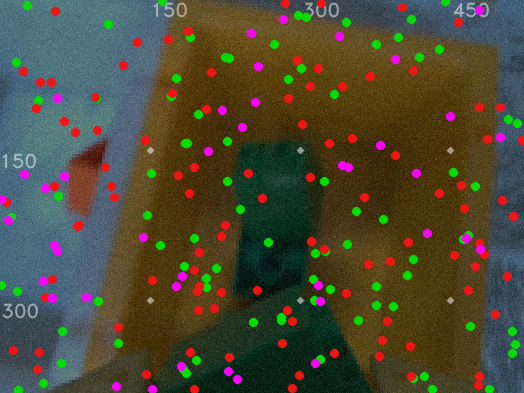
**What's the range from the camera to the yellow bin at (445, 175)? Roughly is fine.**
0.16 meters

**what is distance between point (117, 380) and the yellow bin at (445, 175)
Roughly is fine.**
0.13 meters

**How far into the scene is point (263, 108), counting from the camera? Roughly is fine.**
0.20 meters

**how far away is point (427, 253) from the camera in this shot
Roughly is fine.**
0.16 meters

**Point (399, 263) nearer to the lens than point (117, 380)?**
nope

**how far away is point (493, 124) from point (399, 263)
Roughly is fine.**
0.07 meters

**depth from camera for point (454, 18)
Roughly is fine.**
0.25 meters

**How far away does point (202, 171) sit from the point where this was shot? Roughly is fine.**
0.20 meters

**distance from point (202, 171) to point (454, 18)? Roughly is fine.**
0.17 meters

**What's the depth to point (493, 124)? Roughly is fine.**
0.15 meters

